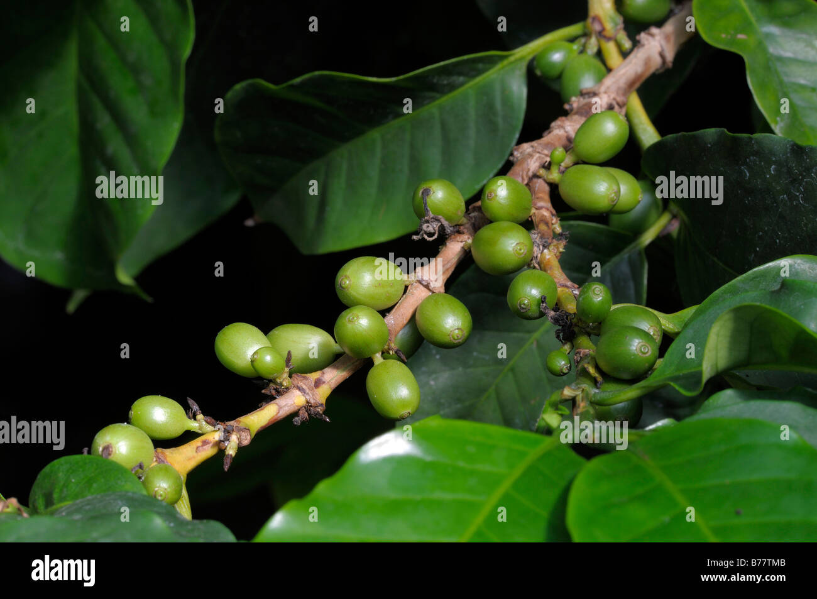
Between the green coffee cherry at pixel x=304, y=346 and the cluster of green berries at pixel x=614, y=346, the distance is 2.4 inches.
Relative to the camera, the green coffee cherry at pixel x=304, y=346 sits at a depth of 8.1 inches.
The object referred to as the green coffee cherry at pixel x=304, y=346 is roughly 0.6 inches long.
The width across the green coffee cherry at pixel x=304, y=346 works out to 0.4 inches.
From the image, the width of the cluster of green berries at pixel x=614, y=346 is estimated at 0.9 inches.
